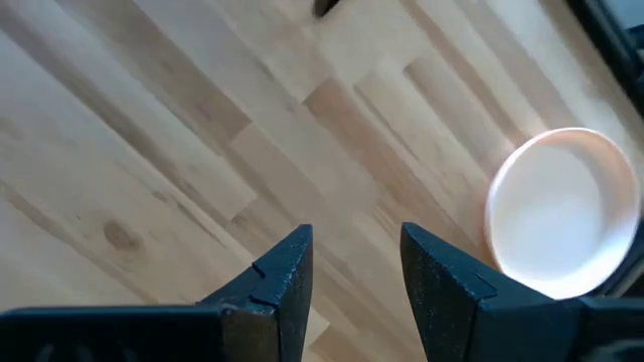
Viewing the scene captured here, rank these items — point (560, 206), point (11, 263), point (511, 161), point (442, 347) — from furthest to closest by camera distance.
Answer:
point (560, 206) > point (511, 161) > point (11, 263) > point (442, 347)

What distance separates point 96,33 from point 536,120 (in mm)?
426

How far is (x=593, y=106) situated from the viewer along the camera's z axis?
0.361m

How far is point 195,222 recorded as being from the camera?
0.962ft

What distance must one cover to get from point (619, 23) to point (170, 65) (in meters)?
0.452

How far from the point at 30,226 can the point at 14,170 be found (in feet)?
0.155

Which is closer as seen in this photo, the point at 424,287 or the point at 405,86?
the point at 424,287

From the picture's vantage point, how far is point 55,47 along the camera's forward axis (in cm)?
25.9

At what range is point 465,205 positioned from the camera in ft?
1.129

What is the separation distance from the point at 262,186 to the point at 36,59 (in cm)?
20.3

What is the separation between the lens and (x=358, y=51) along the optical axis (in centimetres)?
30.5

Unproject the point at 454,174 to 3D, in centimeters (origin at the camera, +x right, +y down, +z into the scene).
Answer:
(13.0, -0.8, 33.8)

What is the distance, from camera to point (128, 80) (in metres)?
0.271

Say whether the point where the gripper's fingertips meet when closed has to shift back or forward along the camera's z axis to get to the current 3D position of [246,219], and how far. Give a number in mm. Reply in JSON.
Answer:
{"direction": "forward", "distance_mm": 192}

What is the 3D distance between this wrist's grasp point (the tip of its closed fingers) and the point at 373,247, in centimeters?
22.8

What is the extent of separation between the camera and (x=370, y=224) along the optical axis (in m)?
0.326

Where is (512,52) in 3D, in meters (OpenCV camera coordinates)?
(0.190, -0.134, 0.336)

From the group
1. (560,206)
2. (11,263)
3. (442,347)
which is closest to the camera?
(442,347)

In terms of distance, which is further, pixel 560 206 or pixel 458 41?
pixel 560 206

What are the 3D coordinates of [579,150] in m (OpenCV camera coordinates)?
(0.276, -0.035, 0.357)

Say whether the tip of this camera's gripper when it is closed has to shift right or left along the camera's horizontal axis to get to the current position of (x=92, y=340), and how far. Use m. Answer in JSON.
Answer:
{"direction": "left", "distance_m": 0.036}

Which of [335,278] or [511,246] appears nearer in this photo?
[335,278]

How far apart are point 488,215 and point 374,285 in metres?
0.138

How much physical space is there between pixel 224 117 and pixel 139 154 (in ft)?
0.259

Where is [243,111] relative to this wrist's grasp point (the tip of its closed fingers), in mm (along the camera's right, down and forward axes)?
(-87, -82, 182)

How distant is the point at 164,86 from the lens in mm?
277

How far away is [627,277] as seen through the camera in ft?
1.270
